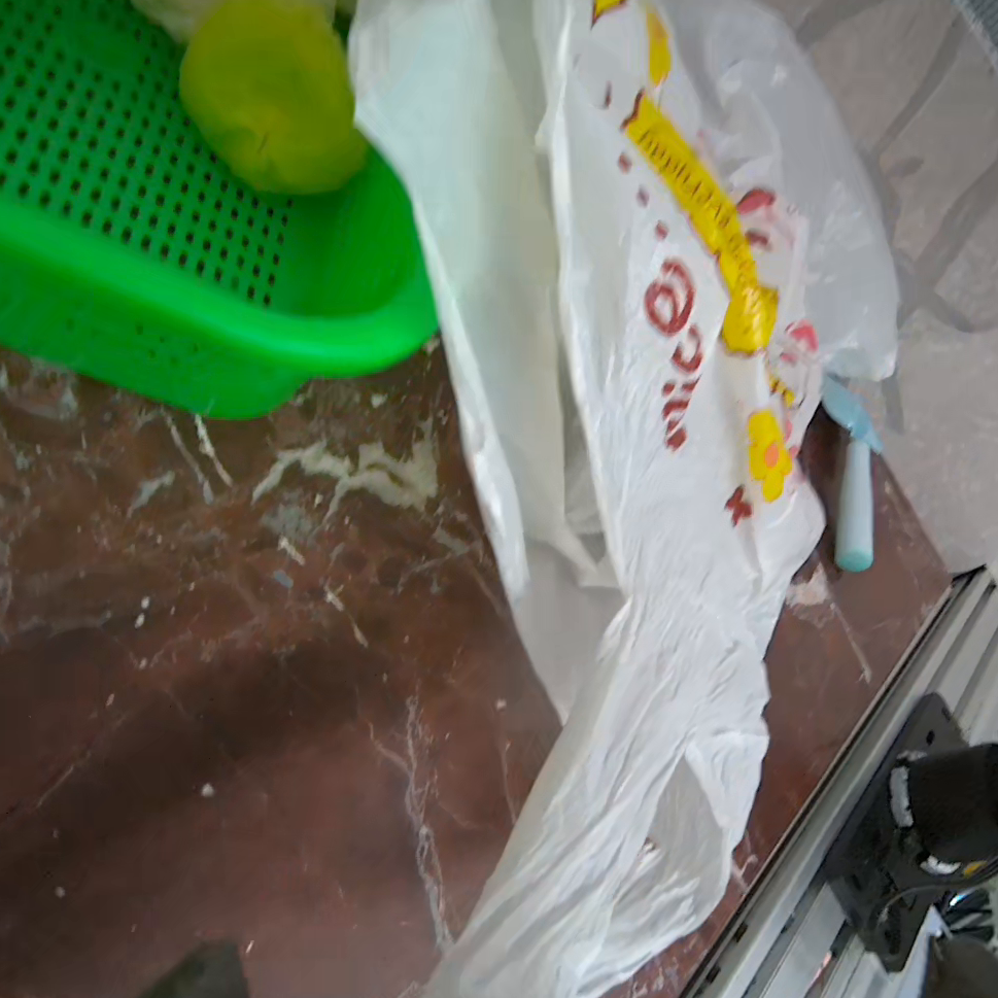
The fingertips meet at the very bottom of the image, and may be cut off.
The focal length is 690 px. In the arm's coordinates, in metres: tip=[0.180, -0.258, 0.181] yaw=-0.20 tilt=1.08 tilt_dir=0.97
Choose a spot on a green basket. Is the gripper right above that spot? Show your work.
Green basket: pixel (7, 72)
Spot straight below the gripper: (258, 973)
Error right in the image ~ -0.155 m
Error up in the image ~ 0.290 m
Image right, in the arm's axes = (cos(yaw), sin(yaw)) = (cos(-0.20), sin(-0.20)) = (0.980, -0.199)
Image up, in the arm's axes = (-sin(yaw), cos(yaw)) = (0.199, 0.980)
Move = error right * image right + error up * image up = -0.155 * (0.980, -0.199) + 0.290 * (0.199, 0.980) = (-0.094, 0.315) m
New position = tip + move = (0.180, -0.258) + (-0.094, 0.315) = (0.086, 0.057) m
Distance to move = sqrt((-0.094)**2 + 0.315**2) = 0.329 m
Lined up (within 0.02 m)? 0.329 >= 0.02, so no
